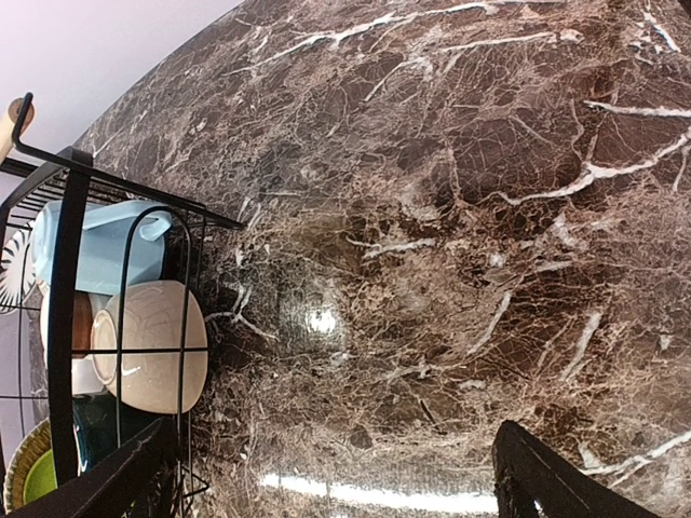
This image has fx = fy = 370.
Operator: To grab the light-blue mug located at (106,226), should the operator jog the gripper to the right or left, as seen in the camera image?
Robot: Left
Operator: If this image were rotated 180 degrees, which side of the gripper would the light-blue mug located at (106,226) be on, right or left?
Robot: Right
